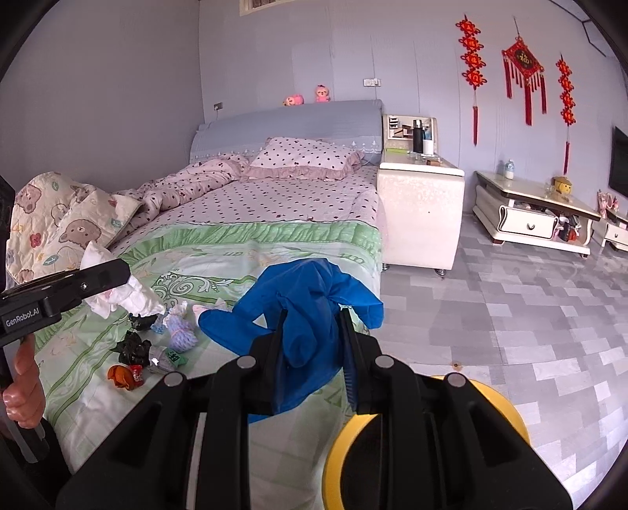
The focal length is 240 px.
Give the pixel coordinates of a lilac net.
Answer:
(181, 334)

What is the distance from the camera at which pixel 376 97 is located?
1824 millimetres

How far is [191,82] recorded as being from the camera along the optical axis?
197.8 cm

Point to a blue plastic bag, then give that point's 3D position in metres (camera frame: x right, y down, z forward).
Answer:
(310, 310), at (-0.002, 0.023, 0.098)

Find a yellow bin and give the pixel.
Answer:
[506,412]

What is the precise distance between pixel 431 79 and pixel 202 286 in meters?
2.356

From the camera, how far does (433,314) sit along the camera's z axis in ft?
3.345

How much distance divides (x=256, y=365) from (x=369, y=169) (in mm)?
1741

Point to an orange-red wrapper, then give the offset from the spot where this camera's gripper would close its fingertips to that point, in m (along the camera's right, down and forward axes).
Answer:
[126,376], offset (-0.335, 0.178, 0.157)

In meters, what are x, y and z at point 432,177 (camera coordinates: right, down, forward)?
(0.578, -0.383, 1.045)

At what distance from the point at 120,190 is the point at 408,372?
2359mm

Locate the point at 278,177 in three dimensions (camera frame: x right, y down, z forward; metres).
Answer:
(-0.261, -0.548, 1.647)

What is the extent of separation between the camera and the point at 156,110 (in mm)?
1699

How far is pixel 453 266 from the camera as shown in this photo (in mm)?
1334

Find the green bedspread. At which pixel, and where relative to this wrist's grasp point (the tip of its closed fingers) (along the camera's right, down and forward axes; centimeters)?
(236, 259), offset (-23.1, -2.3, 54.8)

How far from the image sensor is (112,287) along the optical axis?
123 millimetres

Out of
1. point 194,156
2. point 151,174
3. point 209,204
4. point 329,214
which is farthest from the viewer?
point 194,156

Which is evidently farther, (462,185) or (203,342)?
(462,185)

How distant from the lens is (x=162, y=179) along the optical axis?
188.5 centimetres

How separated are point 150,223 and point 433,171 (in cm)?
150.8

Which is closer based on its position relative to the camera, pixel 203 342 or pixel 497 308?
pixel 203 342

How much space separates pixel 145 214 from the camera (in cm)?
111.7
